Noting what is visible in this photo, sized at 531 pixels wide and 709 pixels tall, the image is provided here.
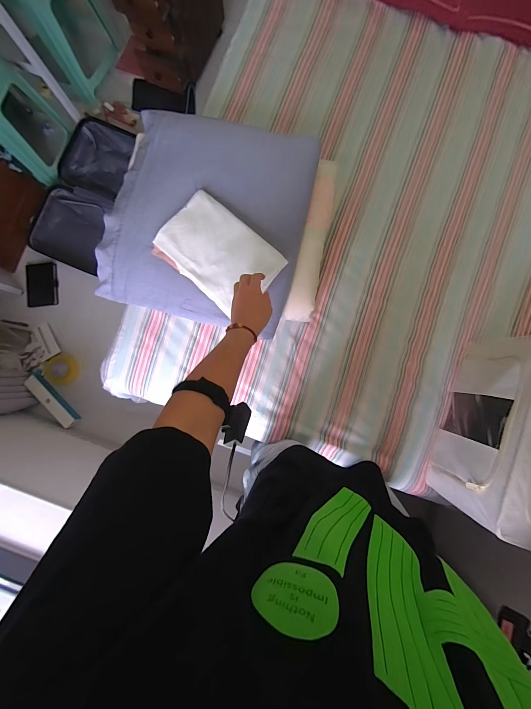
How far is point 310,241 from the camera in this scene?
802 millimetres

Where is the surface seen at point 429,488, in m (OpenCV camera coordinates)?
(0.525, 0.428, 0.941)

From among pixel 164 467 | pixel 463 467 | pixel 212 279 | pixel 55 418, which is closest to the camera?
pixel 164 467

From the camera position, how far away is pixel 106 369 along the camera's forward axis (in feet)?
3.316

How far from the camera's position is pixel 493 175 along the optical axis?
3.335ft

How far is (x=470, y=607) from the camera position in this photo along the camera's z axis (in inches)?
13.33

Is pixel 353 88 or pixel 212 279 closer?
pixel 212 279

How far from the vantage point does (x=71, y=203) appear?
1532 millimetres

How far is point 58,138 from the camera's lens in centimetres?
161.7

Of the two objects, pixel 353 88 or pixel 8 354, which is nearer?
pixel 353 88

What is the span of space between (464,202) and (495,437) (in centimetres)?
78.7

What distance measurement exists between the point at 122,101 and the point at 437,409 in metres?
2.107

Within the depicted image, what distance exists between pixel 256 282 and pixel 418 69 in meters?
1.119

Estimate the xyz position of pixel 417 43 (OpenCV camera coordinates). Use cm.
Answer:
(54.2, -111.0, 105.2)

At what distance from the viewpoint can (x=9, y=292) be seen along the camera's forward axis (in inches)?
58.60

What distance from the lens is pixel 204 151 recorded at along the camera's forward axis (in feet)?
2.482

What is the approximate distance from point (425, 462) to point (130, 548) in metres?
0.944

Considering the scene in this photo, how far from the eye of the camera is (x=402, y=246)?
100.4cm

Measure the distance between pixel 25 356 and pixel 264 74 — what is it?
160.4cm

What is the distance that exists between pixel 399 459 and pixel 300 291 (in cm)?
63.3

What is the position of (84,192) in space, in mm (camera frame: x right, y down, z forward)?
(-872, -780, 1420)

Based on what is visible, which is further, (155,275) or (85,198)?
(85,198)

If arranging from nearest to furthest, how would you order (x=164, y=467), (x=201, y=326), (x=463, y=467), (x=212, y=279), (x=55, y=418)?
(x=164, y=467) → (x=212, y=279) → (x=463, y=467) → (x=201, y=326) → (x=55, y=418)
